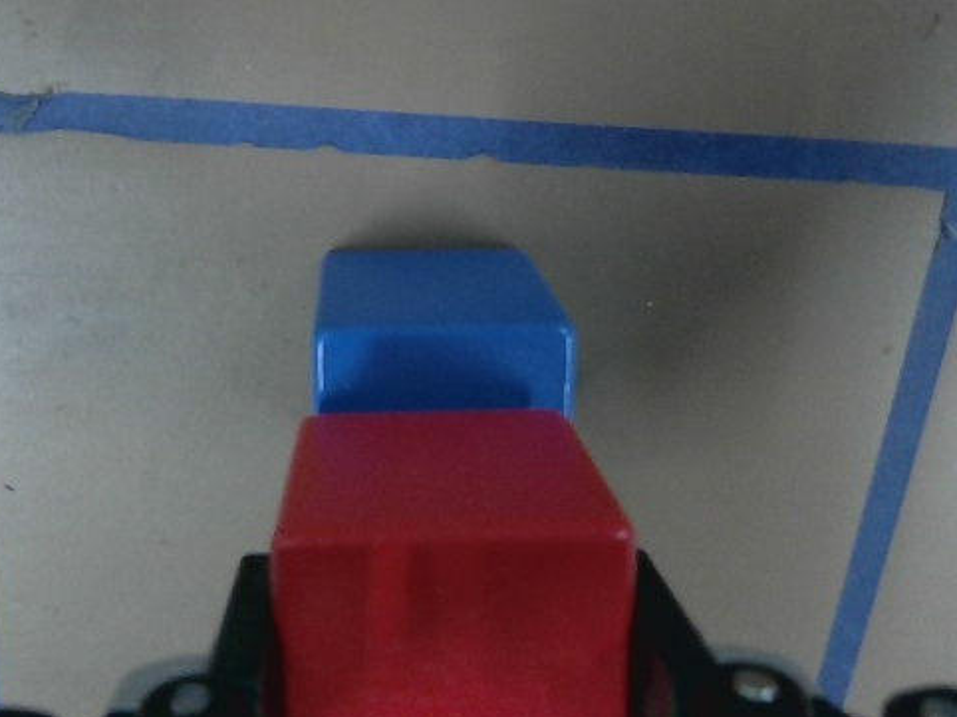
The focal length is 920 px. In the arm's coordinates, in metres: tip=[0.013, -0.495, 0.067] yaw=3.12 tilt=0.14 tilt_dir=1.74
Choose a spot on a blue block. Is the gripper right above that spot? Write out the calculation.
Blue block: pixel (459, 328)
Where the gripper would land: (441, 600)
Offset right in the picture ≈ 0.005 m
Offset up in the picture ≈ 0.043 m
Picture right, in the arm's axes = (cos(yaw), sin(yaw)) = (cos(3.12), sin(3.12)) = (-1.000, 0.022)
Picture up, in the arm's axes = (-sin(yaw), cos(yaw)) = (-0.022, -1.000)
Move = offset right · picture right + offset up · picture up = 0.005 · (-1.000, 0.022) + 0.043 · (-0.022, -1.000) = (-0.006, -0.043) m
Target = tip + move = (0.013, -0.495) + (-0.006, -0.043) = (0.007, -0.538) m
Distance to move = √((-0.006)² + (-0.043)²) = 0.043 m
Lined up (within 0.02 m)? 0.043 ≥ 0.02, so no
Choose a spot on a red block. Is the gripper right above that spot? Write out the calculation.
Red block: pixel (455, 547)
Where the gripper would land: (441, 600)
Offset right in the picture ≈ -0.001 m
Offset up in the picture ≈ 0.026 m
Picture right, in the arm's axes = (cos(yaw), sin(yaw)) = (cos(3.12), sin(3.12)) = (-1.000, 0.022)
Picture up, in the arm's axes = (-sin(yaw), cos(yaw)) = (-0.022, -1.000)
Move = offset right · picture right + offset up · picture up = -0.001 · (-1.000, 0.022) + 0.026 · (-0.022, -1.000) = (0.000, -0.026) m
Target = tip + move = (0.013, -0.495) + (0.000, -0.026) = (0.013, -0.521) m
Distance to move = √(0.000² + (-0.026)²) = 0.026 m
Lined up (within 0.02 m)? 0.026 ≥ 0.02, so no
